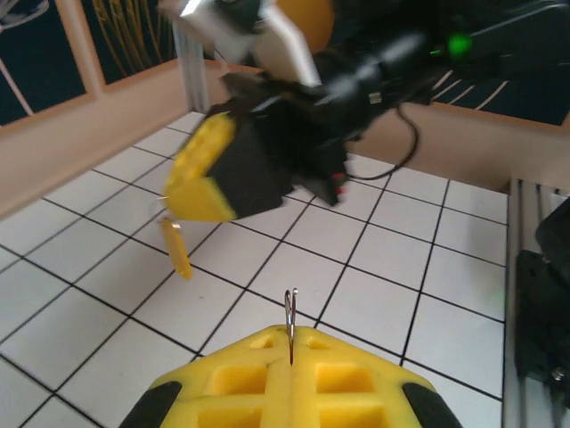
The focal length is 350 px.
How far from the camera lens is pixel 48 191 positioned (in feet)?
2.00

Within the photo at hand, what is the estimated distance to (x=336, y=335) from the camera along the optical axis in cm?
40.2

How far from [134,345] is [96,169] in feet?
1.29

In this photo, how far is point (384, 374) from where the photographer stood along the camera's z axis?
6.7cm

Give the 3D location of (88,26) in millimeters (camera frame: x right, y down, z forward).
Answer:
(-341, -332, 611)

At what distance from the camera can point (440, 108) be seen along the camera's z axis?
2.143 ft

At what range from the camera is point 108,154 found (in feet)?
2.32

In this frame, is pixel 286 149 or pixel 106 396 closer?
pixel 286 149

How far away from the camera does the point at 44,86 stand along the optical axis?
0.58 m

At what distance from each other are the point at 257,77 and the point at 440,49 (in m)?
0.12

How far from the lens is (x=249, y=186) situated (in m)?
0.20

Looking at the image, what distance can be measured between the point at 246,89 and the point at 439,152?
590 millimetres

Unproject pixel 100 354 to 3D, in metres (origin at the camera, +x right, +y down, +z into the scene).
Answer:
(-0.198, 0.150, 0.378)

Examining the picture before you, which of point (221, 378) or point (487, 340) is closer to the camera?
point (221, 378)

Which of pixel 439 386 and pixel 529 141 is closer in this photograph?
pixel 439 386

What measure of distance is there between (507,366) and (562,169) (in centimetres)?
42.3

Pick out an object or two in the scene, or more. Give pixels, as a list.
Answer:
- key (176, 252)

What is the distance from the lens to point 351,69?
207mm
